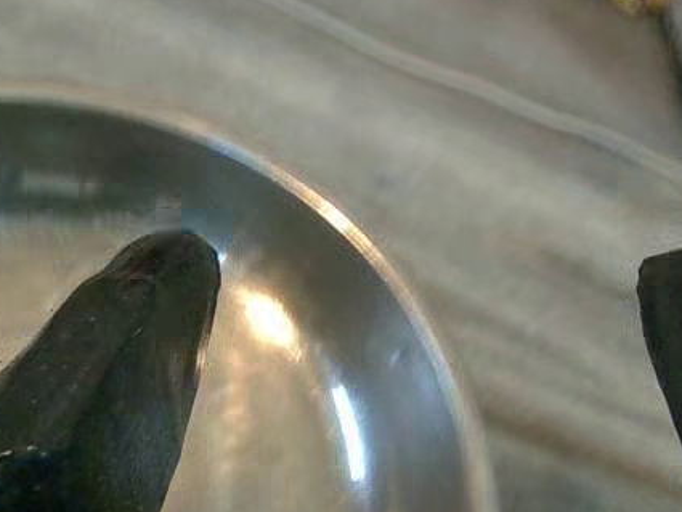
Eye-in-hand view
(1) What's the depth to the surface at (379, 382)? Round it. Tell me briefly.
Solution: 15cm.
(2) I'd like the distance from the camera to the surface at (448, 435). Round it. Tell me briefly.
Solution: Somewhere near 14cm.
(3) how much deeper in the frame is the surface at (581, 308) than the surface at (284, 350)
Round it. Tell me briefly.
Solution: The surface at (581, 308) is 7cm farther back.
(4) What is the distance between the camera and the surface at (438, 333)? Round it. Tell me briefly.
Solution: 15cm, roughly.
(5) Find the distance between the surface at (572, 371) and the camera. Round it. Tell me briefly.
Solution: About 20cm from the camera.
(6) Not the pixel distance, the real one: how far is the surface at (668, 211) from the surface at (379, 382)? Round it. Tell me briefly.
Solution: Straight line: 21cm.
(7) Along the viewing direction, how far away is the surface at (668, 211)? Round it. Tell me briefly.
Solution: The camera is 29cm from the surface at (668, 211).
